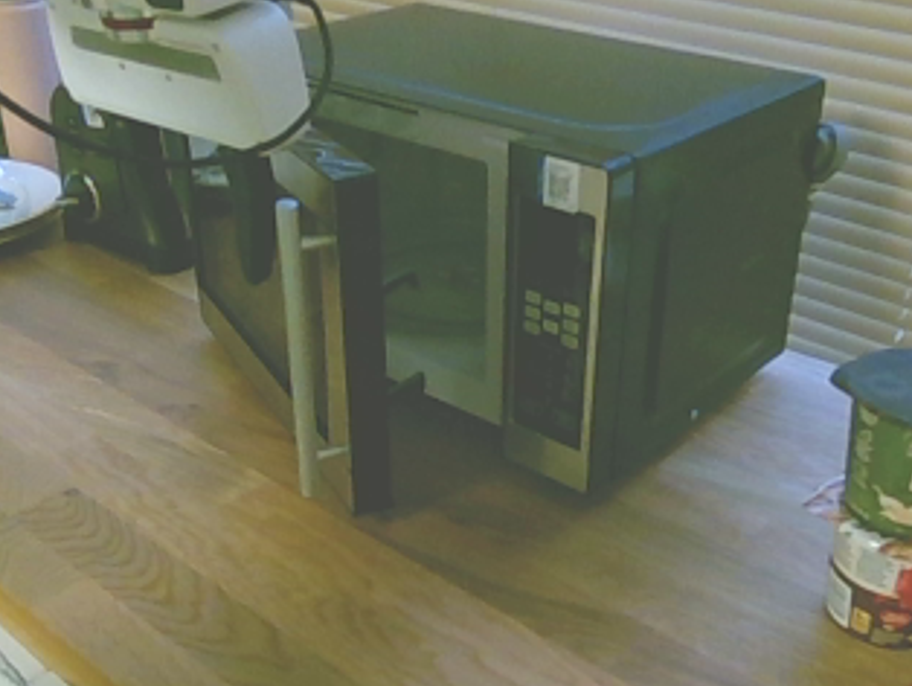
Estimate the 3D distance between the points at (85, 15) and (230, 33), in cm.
13.6
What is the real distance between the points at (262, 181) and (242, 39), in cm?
10.2
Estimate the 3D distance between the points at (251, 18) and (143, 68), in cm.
9.6
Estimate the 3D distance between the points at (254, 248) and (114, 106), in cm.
12.4
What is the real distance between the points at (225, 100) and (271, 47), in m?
0.04
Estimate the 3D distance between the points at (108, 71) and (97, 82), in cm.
1.9
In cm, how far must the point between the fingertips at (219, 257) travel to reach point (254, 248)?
5.8
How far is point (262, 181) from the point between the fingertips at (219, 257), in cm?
8.8
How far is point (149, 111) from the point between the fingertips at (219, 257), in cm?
10.6
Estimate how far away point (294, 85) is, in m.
0.63
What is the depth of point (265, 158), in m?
0.68
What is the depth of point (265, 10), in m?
0.61
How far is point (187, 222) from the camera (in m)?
0.77
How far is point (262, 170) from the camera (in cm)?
67.9
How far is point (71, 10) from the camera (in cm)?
68.5
